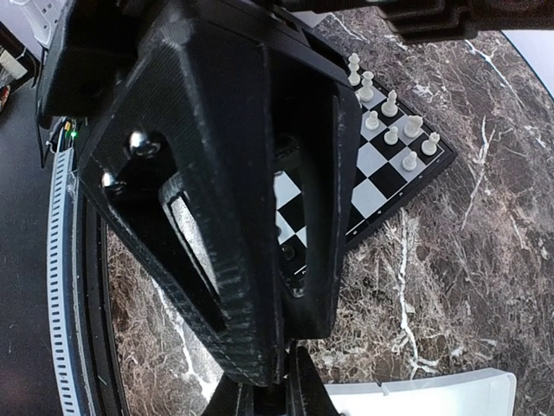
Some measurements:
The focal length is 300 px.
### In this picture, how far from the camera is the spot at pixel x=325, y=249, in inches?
about 3.1 inches

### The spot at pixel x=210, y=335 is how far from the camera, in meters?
about 0.072 meters

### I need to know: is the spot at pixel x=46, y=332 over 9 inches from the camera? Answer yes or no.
yes

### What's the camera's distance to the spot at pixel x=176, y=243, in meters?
about 0.080 meters

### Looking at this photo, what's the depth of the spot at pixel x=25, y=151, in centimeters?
about 45.5 centimeters

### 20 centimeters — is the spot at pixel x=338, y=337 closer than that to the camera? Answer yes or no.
no

